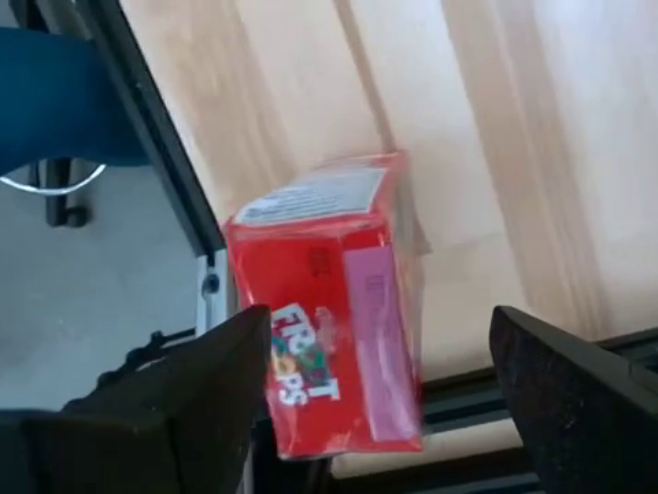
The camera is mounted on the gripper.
Q1. What's the distance from my viewpoint to the surface at (429,346) (inches)? Format: JSON
A1. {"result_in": 8.6}

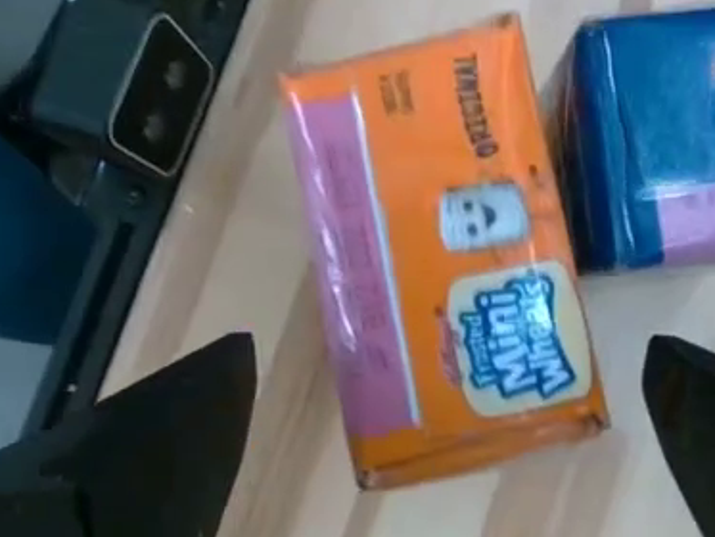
Q2. What's the distance from my viewpoint to the orange box seen at (445,350) (inches)? Format: JSON
A2. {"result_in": 3.8}

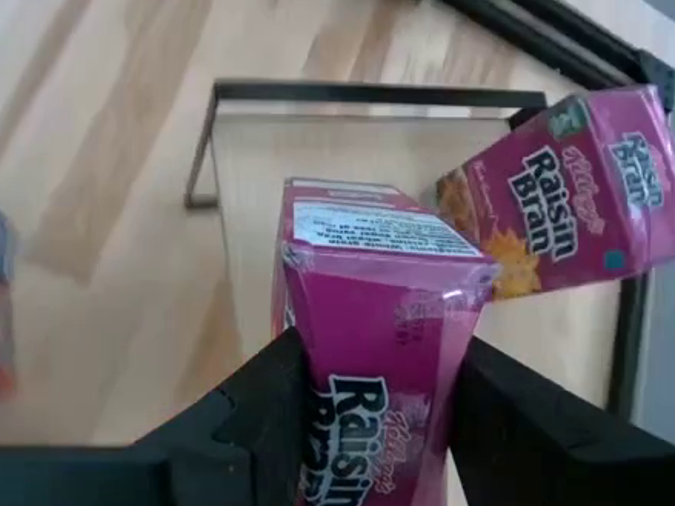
Q3. What's the distance from my viewpoint to the surface at (581,266) (inches)? Format: JSON
A3. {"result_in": 7.9}

